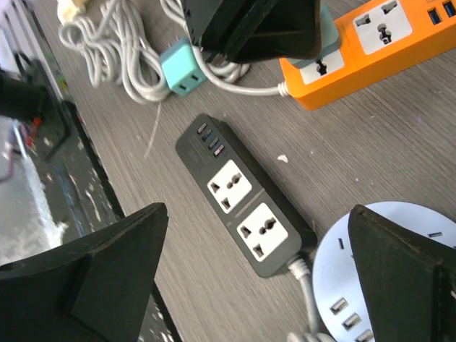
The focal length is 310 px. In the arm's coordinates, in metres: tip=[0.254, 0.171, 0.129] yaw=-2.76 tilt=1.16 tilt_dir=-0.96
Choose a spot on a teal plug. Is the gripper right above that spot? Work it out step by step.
Teal plug: pixel (185, 76)
Spot straight below the gripper: (327, 223)
Offset right in the image ≈ -0.132 m
Offset up in the image ≈ 0.153 m
Image right, in the arm's axes = (cos(yaw), sin(yaw)) = (cos(-2.76), sin(-2.76)) = (-0.928, -0.372)
Image up, in the arm's axes = (-sin(yaw), cos(yaw)) = (0.372, -0.928)
Move = offset right × image right + offset up × image up = -0.132 × (-0.928, -0.372) + 0.153 × (0.372, -0.928) = (0.179, -0.093) m
Goal = tip + move = (0.254, 0.171) + (0.179, -0.093) = (0.433, 0.078) m
Distance to move = √(0.179² + (-0.093)²) = 0.202 m
Lined up (within 0.02 m)? 0.202 ≥ 0.02, so no
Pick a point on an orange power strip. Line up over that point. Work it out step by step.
Orange power strip: pixel (402, 29)
Spot straight below the gripper: (327, 223)
Offset right in the image ≈ 0.072 m
Offset up in the image ≈ 0.129 m
Image right, in the arm's axes = (cos(yaw), sin(yaw)) = (cos(-2.76), sin(-2.76)) = (-0.928, -0.372)
Image up, in the arm's axes = (-sin(yaw), cos(yaw)) = (0.372, -0.928)
Move = offset right × image right + offset up × image up = 0.072 × (-0.928, -0.372) + 0.129 × (0.372, -0.928) = (-0.019, -0.146) m
Goal = tip + move = (0.254, 0.171) + (-0.019, -0.146) = (0.235, 0.025) m
Distance to move = √((-0.019)² + (-0.146)²) = 0.147 m
Lined up to begin with (within 0.02 m)? 0.147 ≥ 0.02, so no
